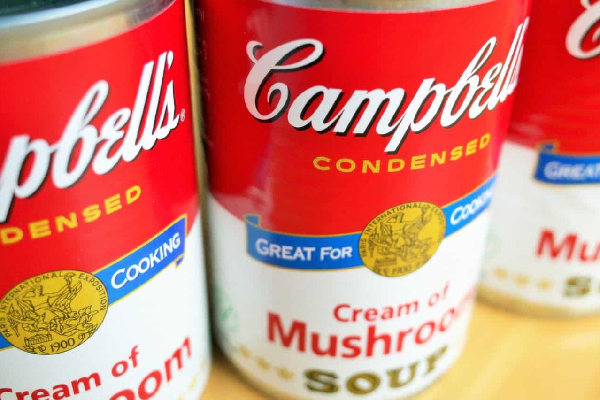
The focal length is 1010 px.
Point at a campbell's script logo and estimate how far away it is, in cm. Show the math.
Pixel: (372, 100)
Edge pixels: (243, 96), (514, 88)
Apparent size = √((514 − 243)² + (96 − 88)²) = 271 px
Actual size ≈ 5.1 cm
Distance from the camera = focal length × actual size / apparent size = 1010 × 5.1 / 271 = 19.0 cm
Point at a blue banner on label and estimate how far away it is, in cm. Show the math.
Pixel: (347, 242)
Edge pixels: (252, 256), (489, 203)
Apparent size = √((489 − 252)² + (256 − 203)²) = 243 px
Actual size ≈ 5.0 cm
Distance from the camera = focal length × actual size / apparent size = 1010 × 5.0 / 243 = 20.8 cm
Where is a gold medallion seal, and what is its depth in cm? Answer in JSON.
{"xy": [52, 311], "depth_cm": 18.5}
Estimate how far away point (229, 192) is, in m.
0.21
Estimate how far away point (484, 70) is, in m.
0.19
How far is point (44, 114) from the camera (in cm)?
16.7
